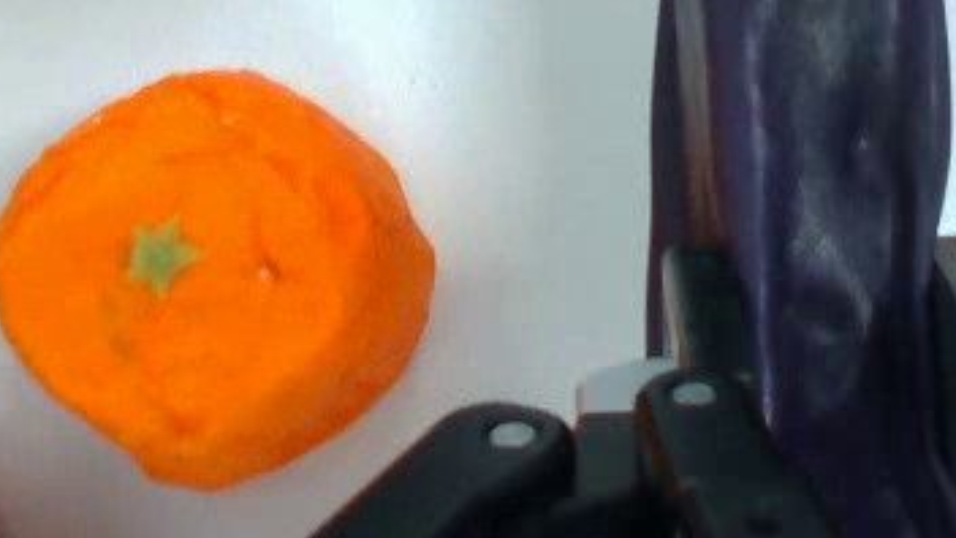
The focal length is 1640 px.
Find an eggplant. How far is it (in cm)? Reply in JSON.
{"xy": [799, 69], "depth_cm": 18.4}
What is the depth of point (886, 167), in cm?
18.5
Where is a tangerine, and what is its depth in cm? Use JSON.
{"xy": [213, 270], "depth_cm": 22.3}
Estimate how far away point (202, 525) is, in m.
0.27
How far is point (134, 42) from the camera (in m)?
0.28
